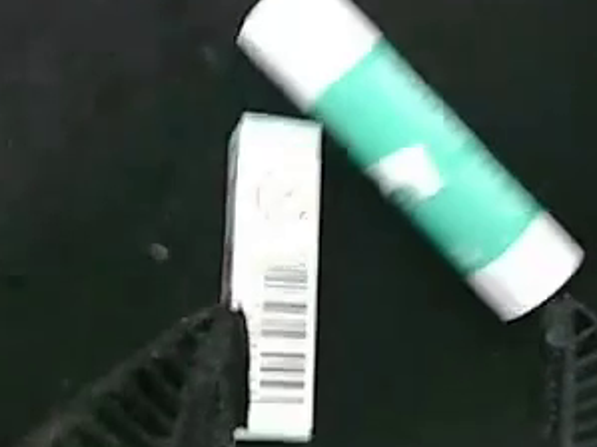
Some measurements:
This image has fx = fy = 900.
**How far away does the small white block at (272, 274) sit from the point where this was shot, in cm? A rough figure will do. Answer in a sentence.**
The range from the camera to the small white block at (272, 274) is 16 cm.

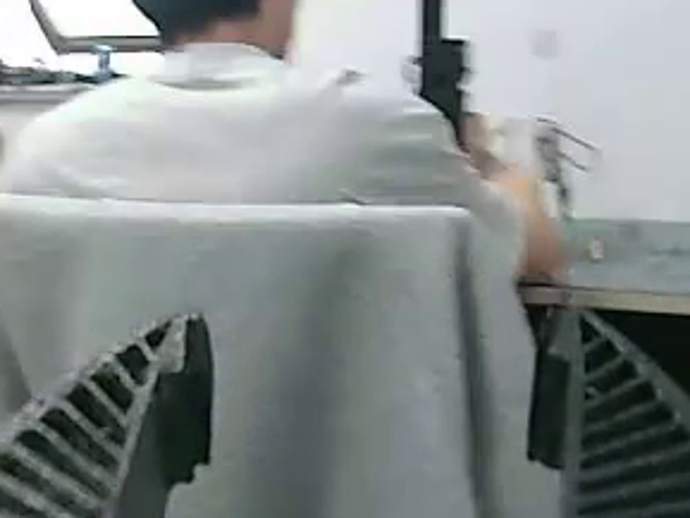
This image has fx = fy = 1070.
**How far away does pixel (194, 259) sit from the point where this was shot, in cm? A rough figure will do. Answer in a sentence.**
The range from the camera to pixel (194, 259) is 67 cm.

